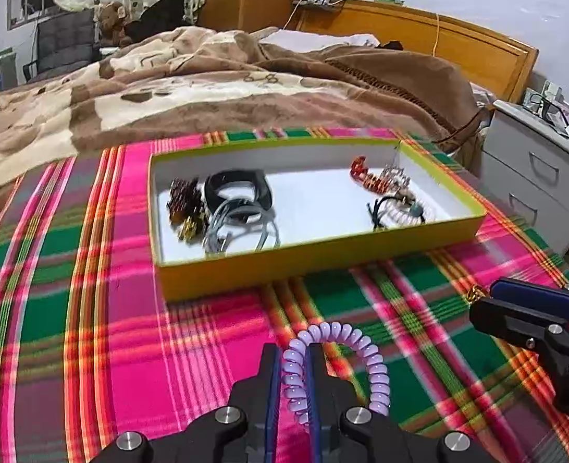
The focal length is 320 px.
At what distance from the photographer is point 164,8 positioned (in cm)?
186.3

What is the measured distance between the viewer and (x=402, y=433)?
65 mm

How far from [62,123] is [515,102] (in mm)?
1440

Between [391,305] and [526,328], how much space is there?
100 millimetres

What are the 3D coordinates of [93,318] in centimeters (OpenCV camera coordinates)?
(-12.0, 5.0, 16.9)

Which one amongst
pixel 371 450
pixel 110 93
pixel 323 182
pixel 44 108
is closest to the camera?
pixel 371 450

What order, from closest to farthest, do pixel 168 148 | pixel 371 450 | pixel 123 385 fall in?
pixel 371 450 → pixel 123 385 → pixel 168 148

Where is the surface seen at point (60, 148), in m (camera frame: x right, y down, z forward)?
(-0.414, -0.166, 0.475)

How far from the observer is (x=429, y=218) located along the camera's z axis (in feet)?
0.948

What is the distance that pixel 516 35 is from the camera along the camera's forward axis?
873 millimetres

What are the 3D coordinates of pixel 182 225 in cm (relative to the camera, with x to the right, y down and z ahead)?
(-8.1, -0.6, 24.5)

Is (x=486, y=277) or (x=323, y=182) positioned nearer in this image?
(x=486, y=277)

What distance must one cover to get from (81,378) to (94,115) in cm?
66.8

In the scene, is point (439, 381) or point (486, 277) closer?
point (439, 381)

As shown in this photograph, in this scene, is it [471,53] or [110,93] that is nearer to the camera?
[110,93]

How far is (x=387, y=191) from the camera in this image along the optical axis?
307mm

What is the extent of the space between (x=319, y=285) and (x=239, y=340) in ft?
0.220

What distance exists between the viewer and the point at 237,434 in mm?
70

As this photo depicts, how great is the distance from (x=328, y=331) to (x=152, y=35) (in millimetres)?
2396

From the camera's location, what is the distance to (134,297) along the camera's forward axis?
18.7 centimetres

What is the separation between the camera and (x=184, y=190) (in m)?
0.242

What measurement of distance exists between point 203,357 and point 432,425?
13.2cm

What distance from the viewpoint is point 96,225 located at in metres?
0.238
